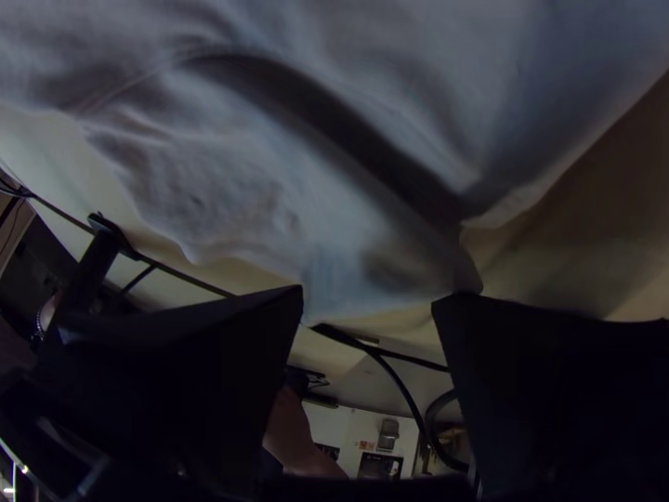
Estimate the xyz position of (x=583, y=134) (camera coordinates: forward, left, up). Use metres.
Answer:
(0.055, -0.059, 0.026)

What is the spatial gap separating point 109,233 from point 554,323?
0.30 metres

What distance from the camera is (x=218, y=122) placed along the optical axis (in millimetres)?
87

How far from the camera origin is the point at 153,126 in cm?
9.1

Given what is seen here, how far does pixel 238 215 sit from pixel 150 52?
79 millimetres

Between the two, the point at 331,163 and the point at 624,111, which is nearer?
the point at 624,111

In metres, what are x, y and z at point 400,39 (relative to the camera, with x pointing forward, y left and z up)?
(0.060, -0.014, 0.048)

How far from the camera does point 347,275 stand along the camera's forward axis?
129mm

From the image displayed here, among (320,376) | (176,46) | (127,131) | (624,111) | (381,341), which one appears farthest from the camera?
(320,376)

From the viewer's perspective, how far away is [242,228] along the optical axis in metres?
0.15

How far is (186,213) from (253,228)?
0.03 m

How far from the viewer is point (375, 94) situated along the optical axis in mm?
73

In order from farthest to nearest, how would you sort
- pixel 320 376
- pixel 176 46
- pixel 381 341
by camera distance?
pixel 320 376 → pixel 381 341 → pixel 176 46

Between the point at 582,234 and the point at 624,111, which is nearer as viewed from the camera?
the point at 624,111

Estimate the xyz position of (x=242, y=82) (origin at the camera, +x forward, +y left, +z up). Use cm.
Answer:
(7.7, 2.6, 4.5)

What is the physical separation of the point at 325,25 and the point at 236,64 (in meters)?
0.03

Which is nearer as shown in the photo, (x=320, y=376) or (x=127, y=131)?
(x=127, y=131)

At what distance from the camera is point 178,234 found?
0.469ft

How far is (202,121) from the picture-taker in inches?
3.48

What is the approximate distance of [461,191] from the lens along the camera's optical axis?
0.282 ft

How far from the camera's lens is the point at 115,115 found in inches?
3.42

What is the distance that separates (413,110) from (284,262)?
118 millimetres
